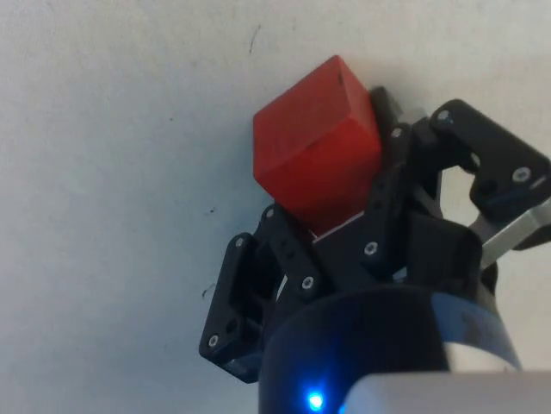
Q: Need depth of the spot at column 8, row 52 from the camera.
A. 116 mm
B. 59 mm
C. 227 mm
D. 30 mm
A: C.
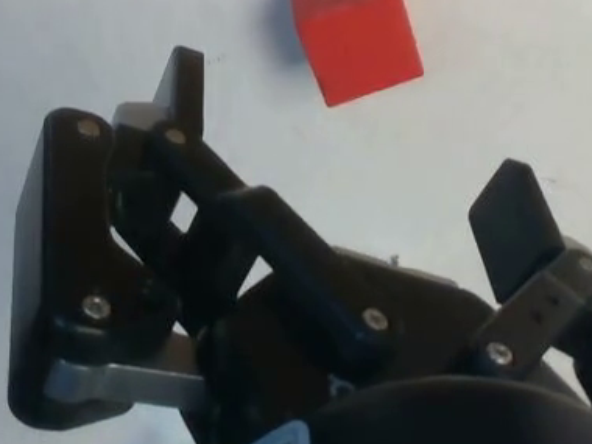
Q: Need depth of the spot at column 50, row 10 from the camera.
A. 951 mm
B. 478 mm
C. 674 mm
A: B.
